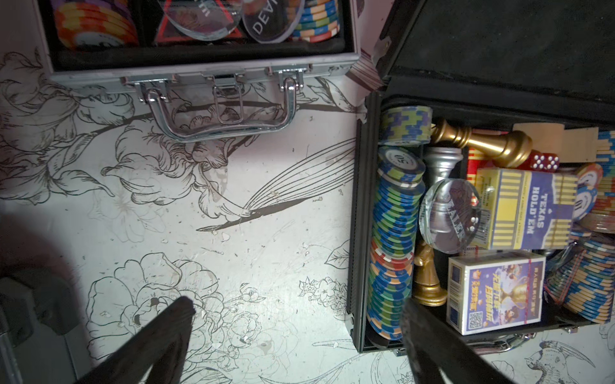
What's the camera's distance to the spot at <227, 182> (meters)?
Maybe 0.182 m.
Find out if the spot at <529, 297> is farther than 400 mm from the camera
no
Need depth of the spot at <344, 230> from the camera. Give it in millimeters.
Roughly 205 mm from the viewpoint.
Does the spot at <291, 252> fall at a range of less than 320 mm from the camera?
yes
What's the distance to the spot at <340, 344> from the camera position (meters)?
It's about 0.214 m away.
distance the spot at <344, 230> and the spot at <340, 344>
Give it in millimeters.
About 108 mm.
